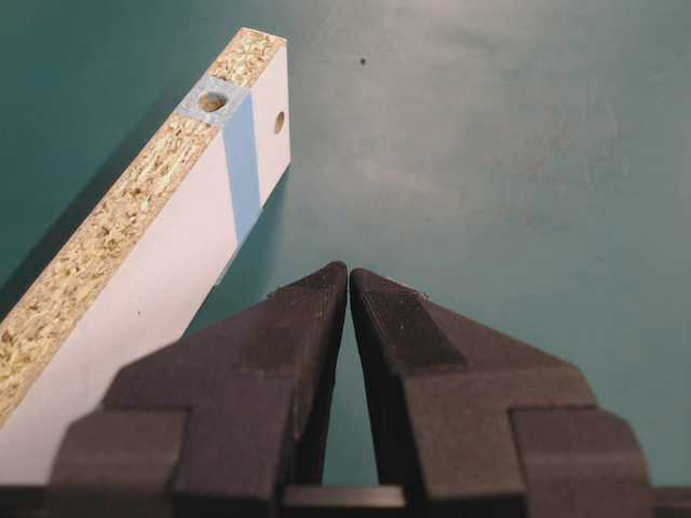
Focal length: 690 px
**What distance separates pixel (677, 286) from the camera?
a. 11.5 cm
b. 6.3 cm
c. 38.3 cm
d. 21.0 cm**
d

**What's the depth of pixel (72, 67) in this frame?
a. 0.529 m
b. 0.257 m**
b

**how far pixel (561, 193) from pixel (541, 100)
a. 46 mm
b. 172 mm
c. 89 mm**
a

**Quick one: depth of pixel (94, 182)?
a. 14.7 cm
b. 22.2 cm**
b

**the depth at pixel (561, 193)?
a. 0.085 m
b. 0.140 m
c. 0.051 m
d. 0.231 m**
d

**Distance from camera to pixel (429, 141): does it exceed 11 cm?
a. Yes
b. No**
a

